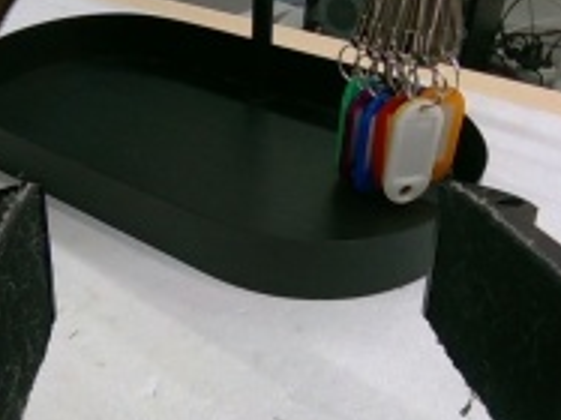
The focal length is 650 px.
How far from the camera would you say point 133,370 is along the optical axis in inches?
8.88

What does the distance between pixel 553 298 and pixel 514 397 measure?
0.055ft

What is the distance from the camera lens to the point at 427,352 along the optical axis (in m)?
0.24

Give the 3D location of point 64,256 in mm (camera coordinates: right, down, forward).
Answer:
(-94, 20, 274)

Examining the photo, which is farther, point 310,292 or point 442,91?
point 442,91

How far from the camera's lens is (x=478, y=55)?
1.85 m

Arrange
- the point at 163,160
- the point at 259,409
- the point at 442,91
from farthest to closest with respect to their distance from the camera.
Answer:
the point at 163,160, the point at 442,91, the point at 259,409

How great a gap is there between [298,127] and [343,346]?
162mm

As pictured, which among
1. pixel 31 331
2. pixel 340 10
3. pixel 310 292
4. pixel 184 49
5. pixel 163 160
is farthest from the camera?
pixel 340 10

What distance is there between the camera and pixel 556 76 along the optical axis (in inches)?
72.41

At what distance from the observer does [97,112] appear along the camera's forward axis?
1.246 feet

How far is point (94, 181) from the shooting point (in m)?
0.28

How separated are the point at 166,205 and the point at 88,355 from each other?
0.220ft

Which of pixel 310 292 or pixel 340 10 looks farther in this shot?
pixel 340 10

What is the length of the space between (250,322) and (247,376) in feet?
0.09

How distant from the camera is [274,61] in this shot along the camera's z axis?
1.259 ft

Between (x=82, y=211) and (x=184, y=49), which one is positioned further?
(x=184, y=49)

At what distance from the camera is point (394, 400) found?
0.732ft

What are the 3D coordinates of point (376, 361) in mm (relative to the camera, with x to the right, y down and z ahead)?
(33, 54, 237)

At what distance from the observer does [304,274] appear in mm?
253

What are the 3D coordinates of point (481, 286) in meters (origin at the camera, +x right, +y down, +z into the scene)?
(0.029, 0.011, 0.100)

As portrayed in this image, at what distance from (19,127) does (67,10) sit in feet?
0.65
